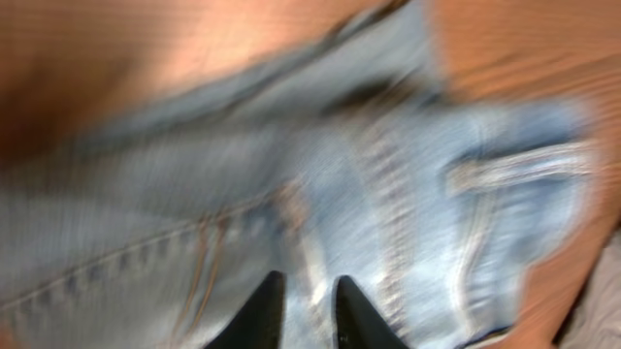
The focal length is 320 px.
1. Would point x=543, y=22 be farther from the viewpoint than point x=27, y=165? (Y/N)
Y
2. depth from camera for point x=388, y=204
In millimeters, please.
That's 222 millimeters.
3. I'd like the distance from the camera to point x=380, y=149. In millimeters, please.
205 millimeters.
